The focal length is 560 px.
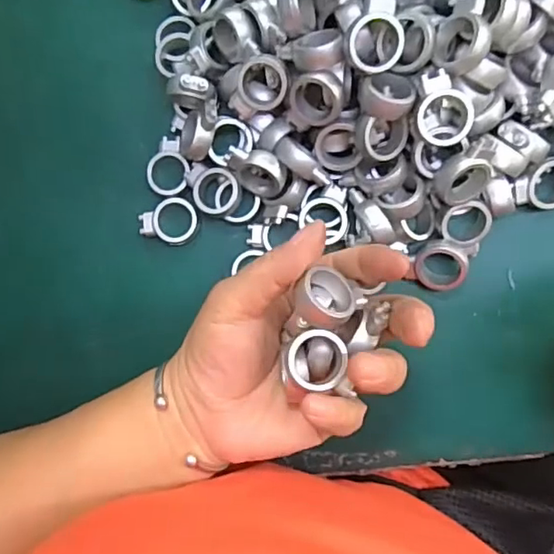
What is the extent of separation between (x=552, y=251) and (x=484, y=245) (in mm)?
36

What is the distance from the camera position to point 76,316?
317mm

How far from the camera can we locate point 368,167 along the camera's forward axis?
0.977 ft

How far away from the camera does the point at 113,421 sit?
0.255 meters

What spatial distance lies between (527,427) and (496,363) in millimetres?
37

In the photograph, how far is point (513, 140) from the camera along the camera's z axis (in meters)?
0.276

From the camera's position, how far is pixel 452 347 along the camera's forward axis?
313 millimetres

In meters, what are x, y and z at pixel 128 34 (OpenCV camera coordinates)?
(-0.087, -0.140, 0.318)

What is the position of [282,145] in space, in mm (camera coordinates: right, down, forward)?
(2, -68, 289)

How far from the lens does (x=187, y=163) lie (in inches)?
12.18

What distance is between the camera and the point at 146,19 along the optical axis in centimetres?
31.7

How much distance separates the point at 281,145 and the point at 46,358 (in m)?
0.181

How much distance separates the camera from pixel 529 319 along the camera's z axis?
31.2cm

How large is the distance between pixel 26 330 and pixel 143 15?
7.72 inches

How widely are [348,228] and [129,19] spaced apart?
176 millimetres

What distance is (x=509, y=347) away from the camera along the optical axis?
0.312 metres

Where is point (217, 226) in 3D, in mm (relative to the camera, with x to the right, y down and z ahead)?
(-35, -29, 318)
